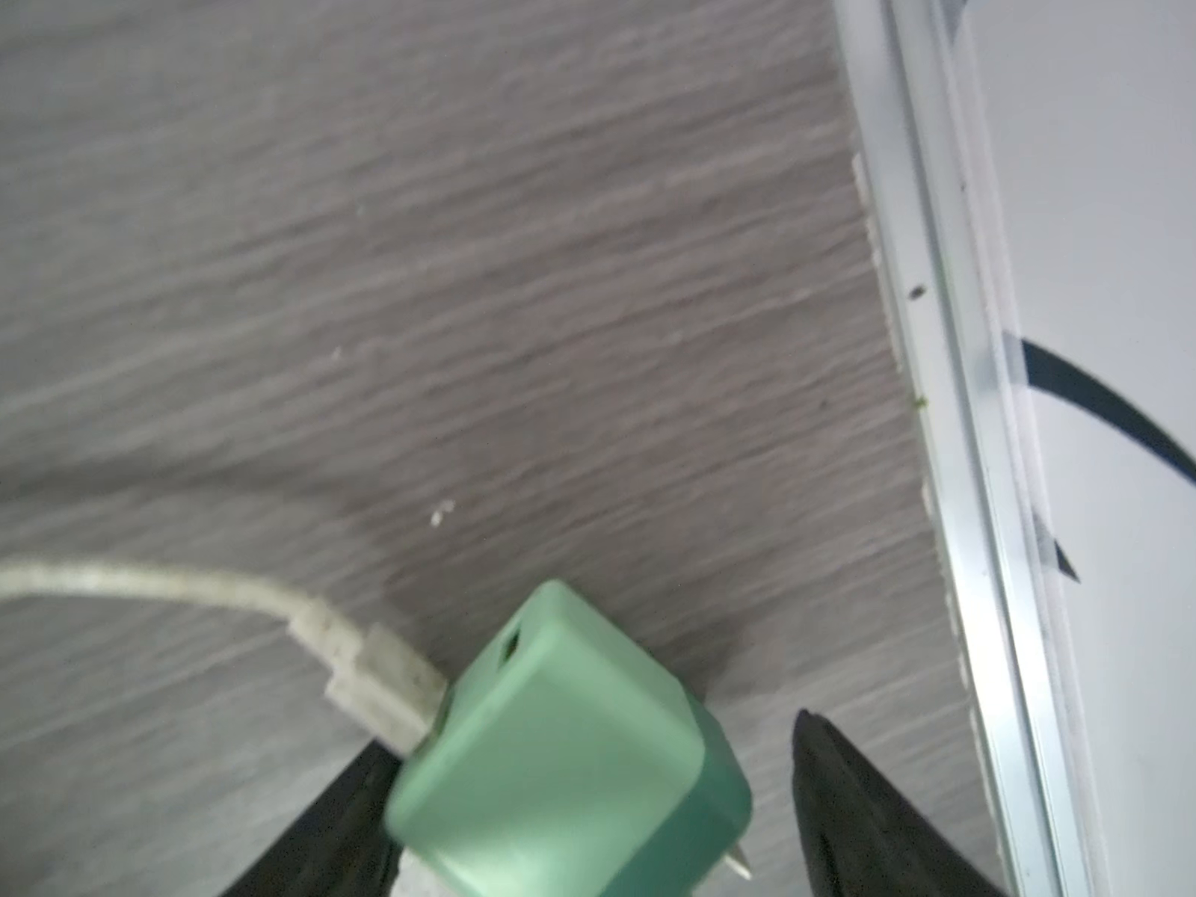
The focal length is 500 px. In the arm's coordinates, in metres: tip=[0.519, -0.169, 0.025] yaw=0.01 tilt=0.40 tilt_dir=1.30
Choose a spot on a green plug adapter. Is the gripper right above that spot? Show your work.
Green plug adapter: pixel (561, 747)
Going straight down, the gripper lands at: (618, 739)
Gap right in the image ≈ -0.011 m
Gap up in the image ≈ 0.011 m
Image right, in the arm's axes = (cos(yaw), sin(yaw)) = (cos(0.01), sin(0.01)) = (1.000, 0.010)
Image up, in the arm's axes = (-sin(yaw), cos(yaw)) = (-0.010, 1.000)
Move = gap right × image right + gap up × image up = -0.011 × (1.000, 0.010) + 0.011 × (-0.010, 1.000) = (-0.011, 0.011) m
New position = tip + move = (0.519, -0.169) + (-0.011, 0.011) = (0.508, -0.158) m
Length of the move = √((-0.011)² + 0.011²) = 0.016 m
Lined up (within 0.02 m)? 0.016 < 0.02, so yes
